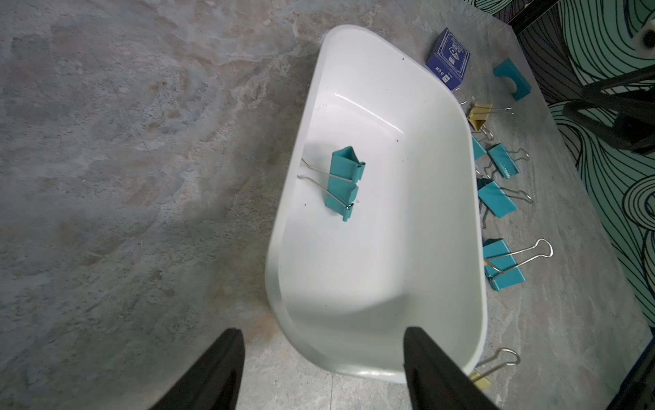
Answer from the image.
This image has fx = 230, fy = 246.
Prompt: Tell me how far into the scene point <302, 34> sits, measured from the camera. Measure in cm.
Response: 25.4 cm

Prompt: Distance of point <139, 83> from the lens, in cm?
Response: 17.0 cm

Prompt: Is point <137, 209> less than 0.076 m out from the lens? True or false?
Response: false

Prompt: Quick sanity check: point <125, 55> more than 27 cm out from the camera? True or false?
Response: false

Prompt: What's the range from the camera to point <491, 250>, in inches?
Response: 10.8 in

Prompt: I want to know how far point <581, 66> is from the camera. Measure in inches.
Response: 20.7 in

